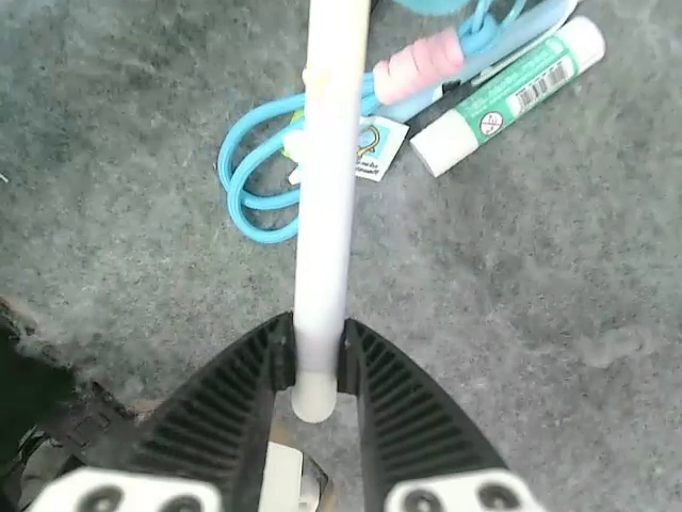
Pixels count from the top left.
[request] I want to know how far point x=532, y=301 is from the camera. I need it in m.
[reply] 0.234 m
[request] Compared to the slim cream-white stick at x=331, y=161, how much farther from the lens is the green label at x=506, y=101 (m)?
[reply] 0.077 m
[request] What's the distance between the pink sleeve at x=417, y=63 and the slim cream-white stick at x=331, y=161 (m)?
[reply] 0.069 m
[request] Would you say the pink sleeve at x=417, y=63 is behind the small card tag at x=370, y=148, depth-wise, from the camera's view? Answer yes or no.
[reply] No
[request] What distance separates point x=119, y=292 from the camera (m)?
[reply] 0.226 m
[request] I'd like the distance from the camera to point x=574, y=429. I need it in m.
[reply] 0.257 m
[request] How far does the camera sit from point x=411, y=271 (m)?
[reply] 0.227 m
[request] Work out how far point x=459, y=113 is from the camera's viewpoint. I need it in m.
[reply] 0.194 m
